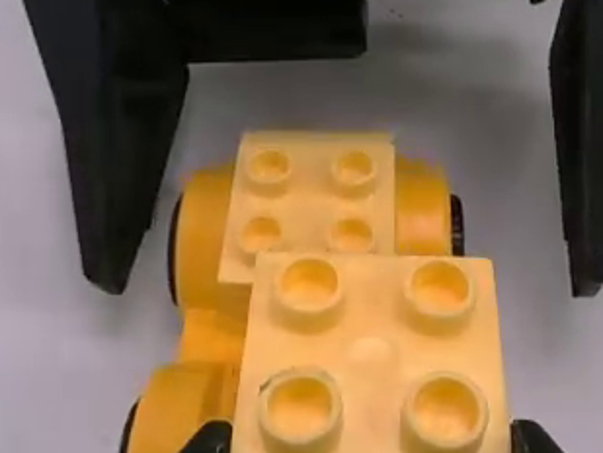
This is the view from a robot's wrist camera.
As seen in the photo, which lies farther from the camera: the point at (x=381, y=24) or the point at (x=12, y=303)? The point at (x=381, y=24)
As seen in the photo, which lies farther from the camera: the point at (x=110, y=368) or the point at (x=241, y=247)? The point at (x=110, y=368)
As seen in the photo, which lies farther from the camera: the point at (x=371, y=373) or the point at (x=166, y=102)? The point at (x=166, y=102)
